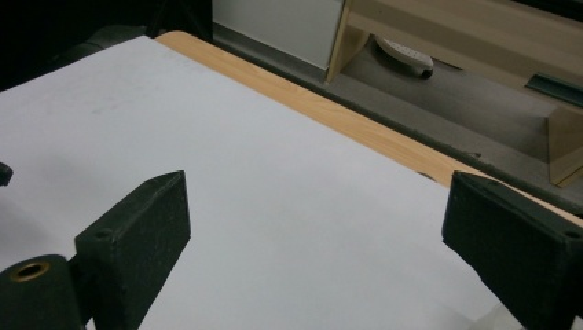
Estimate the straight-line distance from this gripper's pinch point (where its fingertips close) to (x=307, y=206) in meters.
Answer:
0.24

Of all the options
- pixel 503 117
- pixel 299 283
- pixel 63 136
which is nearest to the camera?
pixel 299 283

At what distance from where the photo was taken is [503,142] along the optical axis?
1.47 meters

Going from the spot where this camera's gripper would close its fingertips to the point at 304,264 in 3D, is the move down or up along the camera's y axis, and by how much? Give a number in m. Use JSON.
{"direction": "down", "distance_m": 0.095}

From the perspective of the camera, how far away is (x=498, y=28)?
1.09 metres

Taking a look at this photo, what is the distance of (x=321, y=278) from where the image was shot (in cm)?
29.4

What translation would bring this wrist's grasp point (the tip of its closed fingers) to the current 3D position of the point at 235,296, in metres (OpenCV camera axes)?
(-0.059, 0.114, 0.161)

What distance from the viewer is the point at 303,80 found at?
1585mm

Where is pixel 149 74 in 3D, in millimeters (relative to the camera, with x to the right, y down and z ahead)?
(-223, -141, 467)

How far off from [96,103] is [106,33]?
1270 mm

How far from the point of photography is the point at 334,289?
28.9 cm

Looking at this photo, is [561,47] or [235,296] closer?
[235,296]

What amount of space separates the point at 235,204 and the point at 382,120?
125.6 centimetres

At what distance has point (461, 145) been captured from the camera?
140.9cm

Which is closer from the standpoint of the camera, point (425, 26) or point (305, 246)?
point (305, 246)

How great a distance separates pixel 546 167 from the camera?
4.549 feet

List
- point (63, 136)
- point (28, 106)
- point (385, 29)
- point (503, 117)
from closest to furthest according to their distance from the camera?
point (63, 136) → point (28, 106) → point (385, 29) → point (503, 117)

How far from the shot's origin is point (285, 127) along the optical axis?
42.9 cm

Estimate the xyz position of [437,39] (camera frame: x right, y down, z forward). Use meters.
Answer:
(0.605, -0.517, 1.221)

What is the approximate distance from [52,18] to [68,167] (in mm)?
1271

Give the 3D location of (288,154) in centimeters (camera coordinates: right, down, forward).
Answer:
(-0.4, -1.3, 39.6)

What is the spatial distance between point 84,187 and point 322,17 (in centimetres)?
132.5

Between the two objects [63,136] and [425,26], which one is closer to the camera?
[63,136]

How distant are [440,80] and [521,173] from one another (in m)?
0.71

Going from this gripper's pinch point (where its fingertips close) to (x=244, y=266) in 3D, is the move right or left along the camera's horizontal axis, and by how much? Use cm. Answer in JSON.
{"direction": "left", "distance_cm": 5.5}

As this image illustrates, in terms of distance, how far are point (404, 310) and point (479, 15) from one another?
3.996 feet

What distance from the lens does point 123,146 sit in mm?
369
